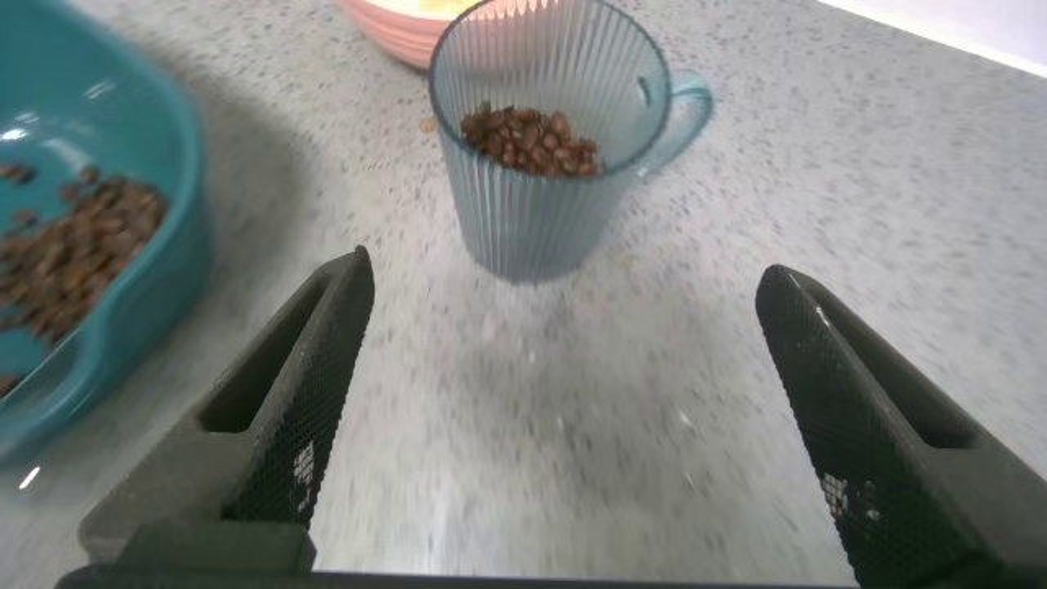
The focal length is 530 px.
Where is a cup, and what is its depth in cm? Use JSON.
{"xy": [550, 56], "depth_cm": 22.0}
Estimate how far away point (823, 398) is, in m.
0.10
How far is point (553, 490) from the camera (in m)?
0.24
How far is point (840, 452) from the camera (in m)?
0.09
